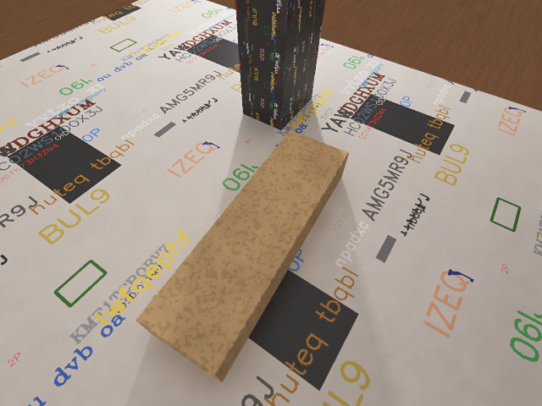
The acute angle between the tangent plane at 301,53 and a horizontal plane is 90 degrees.
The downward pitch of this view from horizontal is 54 degrees.
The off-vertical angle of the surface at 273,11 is 0 degrees.
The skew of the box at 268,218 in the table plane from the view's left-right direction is 60 degrees.
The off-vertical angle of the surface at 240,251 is 90 degrees.
